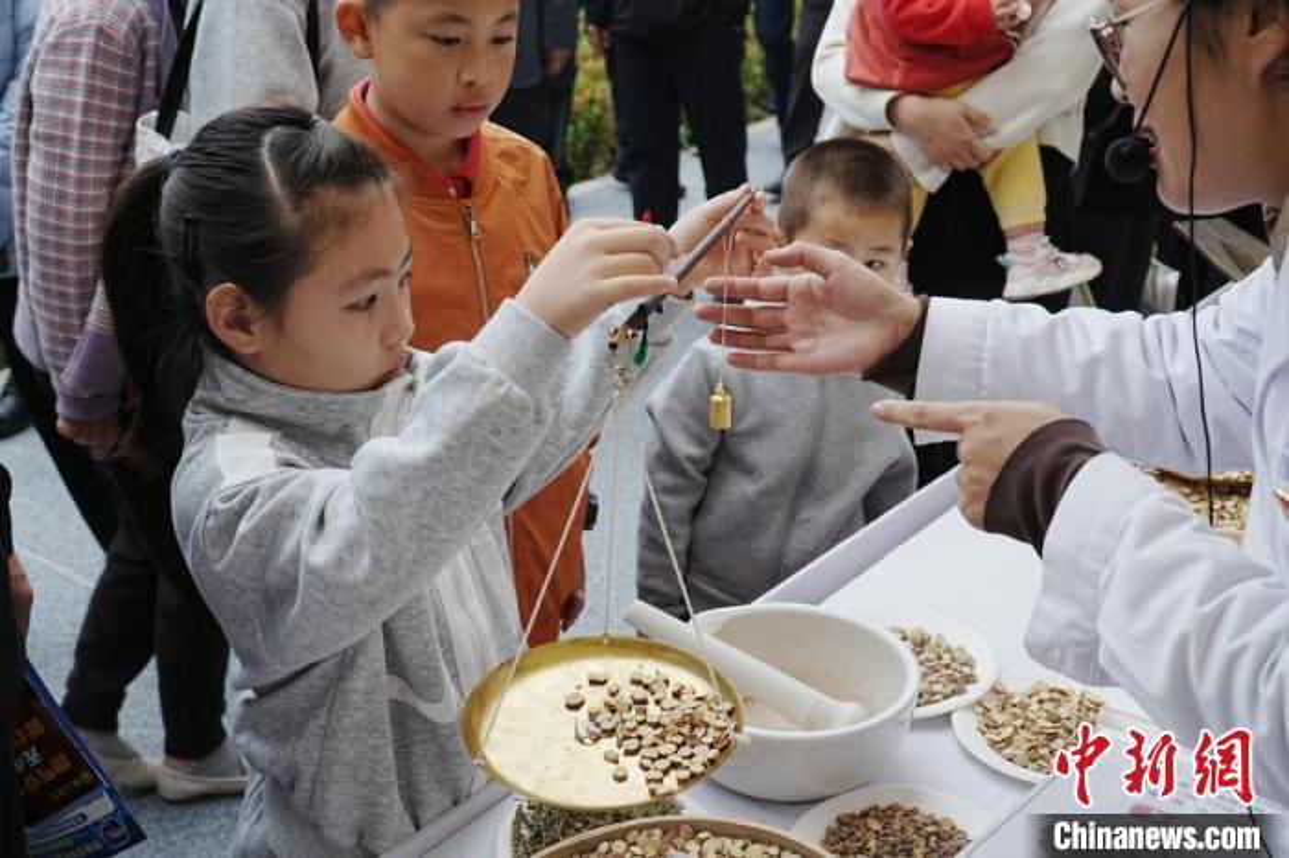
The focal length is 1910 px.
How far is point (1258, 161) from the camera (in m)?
1.357
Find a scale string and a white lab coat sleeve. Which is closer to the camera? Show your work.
Scale string: pixel (536, 608), depth: about 126.1 cm
White lab coat sleeve: pixel (1111, 369), depth: about 164.6 cm
Comparison: 126.1 < 164.6
Closer: scale string
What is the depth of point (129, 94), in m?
1.881
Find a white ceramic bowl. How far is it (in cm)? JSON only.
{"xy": [833, 674], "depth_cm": 152.1}
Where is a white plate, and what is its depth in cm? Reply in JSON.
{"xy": [890, 796], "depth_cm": 142.5}
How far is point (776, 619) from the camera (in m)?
1.543
